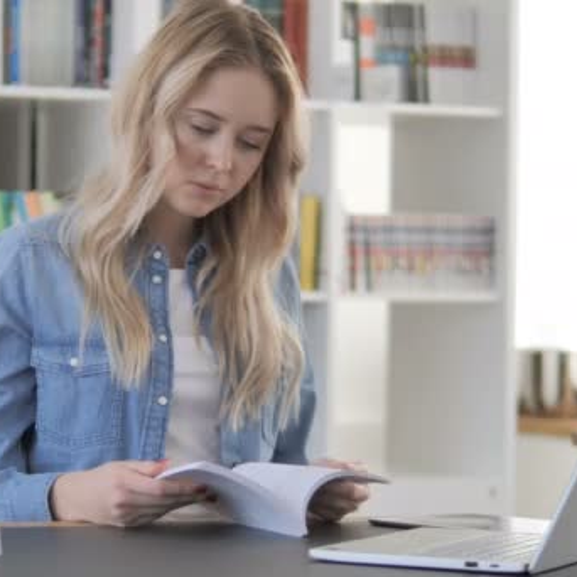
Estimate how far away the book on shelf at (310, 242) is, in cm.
382.0
